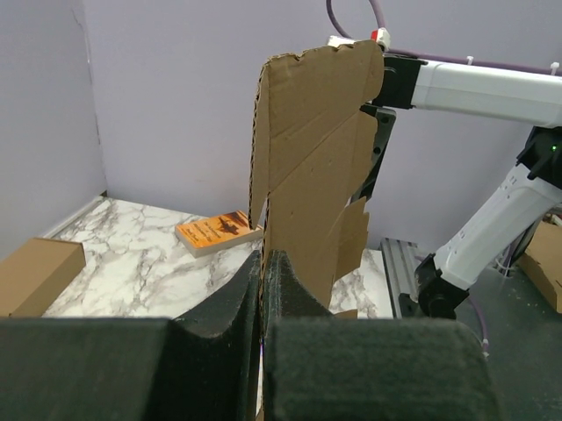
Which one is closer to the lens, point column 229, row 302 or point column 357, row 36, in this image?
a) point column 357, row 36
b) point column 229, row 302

b

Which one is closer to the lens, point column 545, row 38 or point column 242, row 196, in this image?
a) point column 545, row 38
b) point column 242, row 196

a

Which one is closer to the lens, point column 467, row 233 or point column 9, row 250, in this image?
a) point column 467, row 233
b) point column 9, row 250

a

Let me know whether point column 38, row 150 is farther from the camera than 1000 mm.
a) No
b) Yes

a

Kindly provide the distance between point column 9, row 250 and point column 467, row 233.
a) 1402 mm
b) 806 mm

b

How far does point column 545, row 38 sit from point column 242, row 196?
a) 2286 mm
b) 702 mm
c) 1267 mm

b

